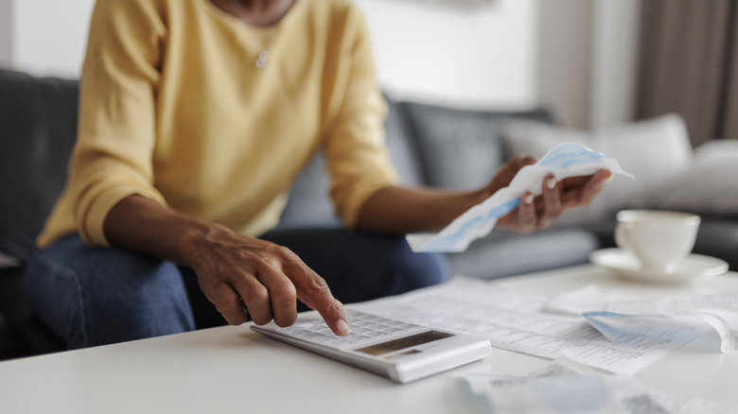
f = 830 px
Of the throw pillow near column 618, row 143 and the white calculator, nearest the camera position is the white calculator.
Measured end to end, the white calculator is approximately 16.5 cm.
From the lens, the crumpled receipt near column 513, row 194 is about 70.8 cm away.
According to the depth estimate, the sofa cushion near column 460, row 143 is 167.7 cm from the camera.
